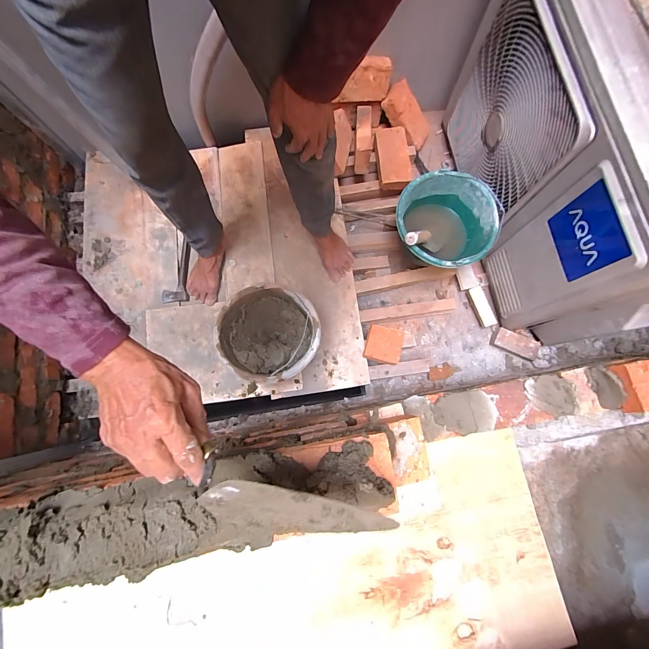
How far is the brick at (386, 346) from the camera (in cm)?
88.5
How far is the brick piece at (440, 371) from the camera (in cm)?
94.1
